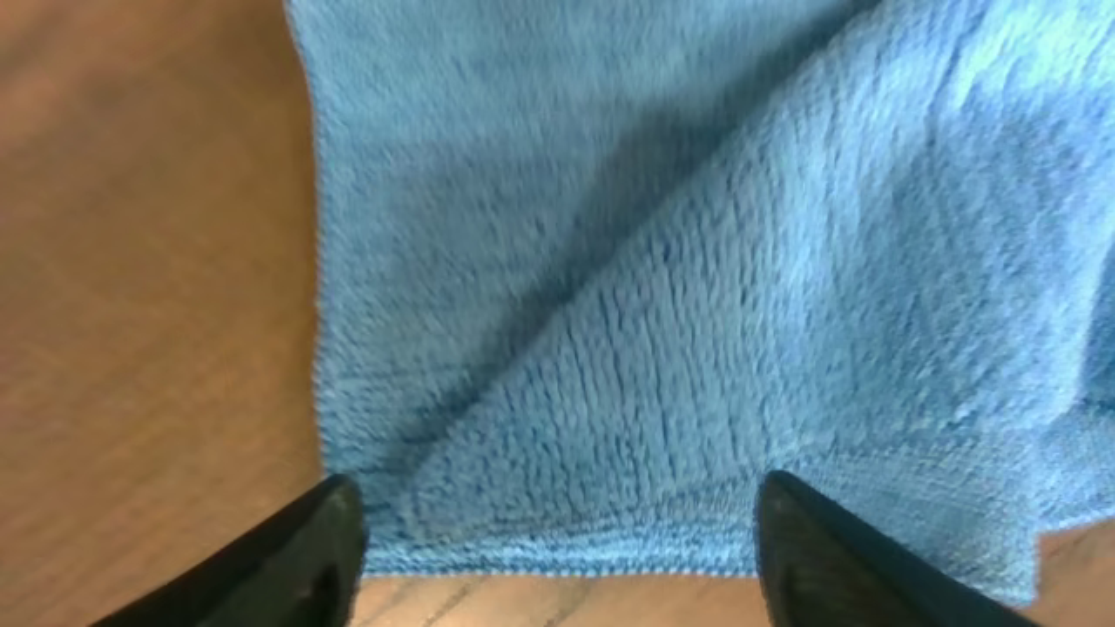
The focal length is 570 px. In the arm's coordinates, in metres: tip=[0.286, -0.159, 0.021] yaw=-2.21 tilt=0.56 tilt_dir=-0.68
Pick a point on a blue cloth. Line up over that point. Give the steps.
Blue cloth: at (718, 225)
Where the gripper would land: (548, 491)
Error right in the picture: about 0.035 m
Error up in the picture: about 0.055 m
Picture right, in the arm's axes = (cos(yaw), sin(yaw)) = (cos(-2.21), sin(-2.21)) = (-0.597, -0.803)
Picture up, in the arm's axes = (-sin(yaw), cos(yaw)) = (0.803, -0.597)
Move = error right * picture right + error up * picture up = 0.035 * (-0.597, -0.803) + 0.055 * (0.803, -0.597) = (0.023, -0.061) m
Goal = tip + move = (0.286, -0.159) + (0.023, -0.061) = (0.309, -0.220) m
Distance to move = sqrt(0.023^2 + (-0.061)^2) = 0.065 m
Already lined up (within 0.02 m)? 0.065 >= 0.02, so no
